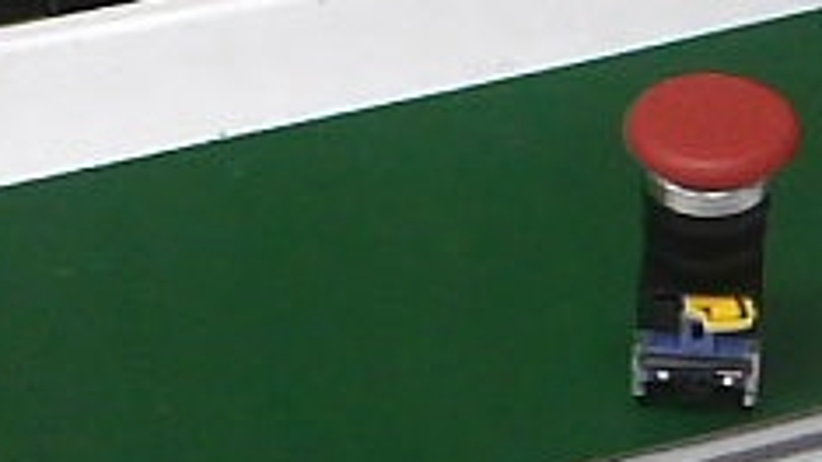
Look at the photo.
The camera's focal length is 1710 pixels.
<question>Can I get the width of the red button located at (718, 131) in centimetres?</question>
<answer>3.8</answer>
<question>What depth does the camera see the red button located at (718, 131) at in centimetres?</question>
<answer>38.4</answer>
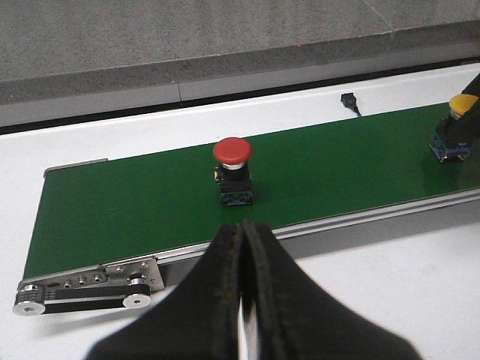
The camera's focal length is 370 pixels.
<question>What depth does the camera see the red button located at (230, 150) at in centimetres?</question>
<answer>35.2</answer>
